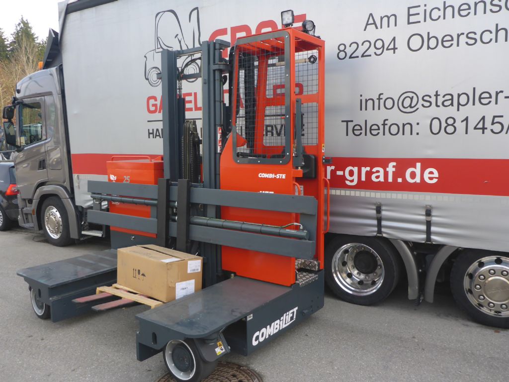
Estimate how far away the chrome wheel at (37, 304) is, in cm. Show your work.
Opposite edges: (29, 291), (43, 318)
Physical size: about 30.2 cm
Size in pixels = sqrt((43 - 29)^2 + (318 - 291)^2) = 30 px
Focal length: about 410 px
Depth = focal length * physical size / size in pixels = 410 * 30.2 / 30 = 412.7 cm
